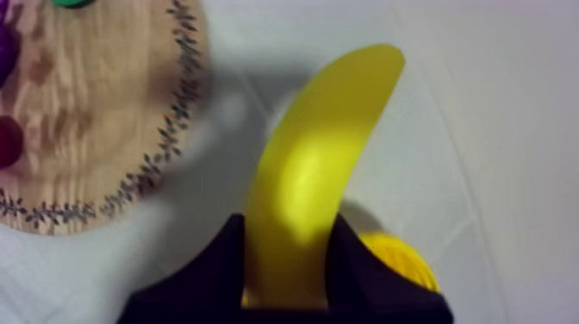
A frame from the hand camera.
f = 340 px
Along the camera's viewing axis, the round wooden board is 256 mm out.
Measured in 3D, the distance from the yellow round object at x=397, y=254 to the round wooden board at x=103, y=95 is 284 mm.
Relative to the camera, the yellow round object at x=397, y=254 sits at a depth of 252 mm.
